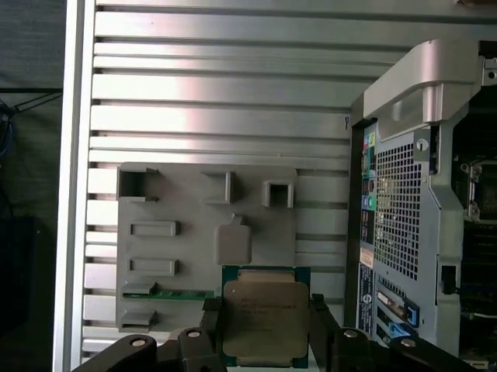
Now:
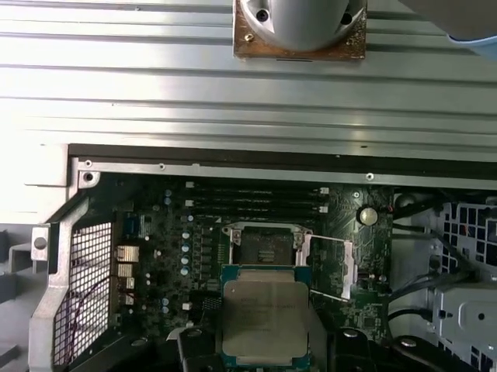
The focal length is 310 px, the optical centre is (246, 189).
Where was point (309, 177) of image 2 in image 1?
out of view
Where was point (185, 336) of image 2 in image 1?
on the gripper
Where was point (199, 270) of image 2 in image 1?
hidden
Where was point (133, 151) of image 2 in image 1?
out of view
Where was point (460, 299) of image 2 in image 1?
out of view
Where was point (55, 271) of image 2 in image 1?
[436, 172]
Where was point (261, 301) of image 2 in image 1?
moved
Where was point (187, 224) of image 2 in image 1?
hidden
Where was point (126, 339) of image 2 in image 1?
on the gripper
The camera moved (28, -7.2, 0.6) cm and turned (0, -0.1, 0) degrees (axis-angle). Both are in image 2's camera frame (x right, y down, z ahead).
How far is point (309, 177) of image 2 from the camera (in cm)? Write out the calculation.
In image 1: out of view, so can't triangulate
Depth by eye ~ 20.3 cm
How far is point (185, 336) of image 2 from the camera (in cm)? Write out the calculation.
In image 1: it moves with the camera, so can't triangulate
Depth by eye ~ 10.6 cm
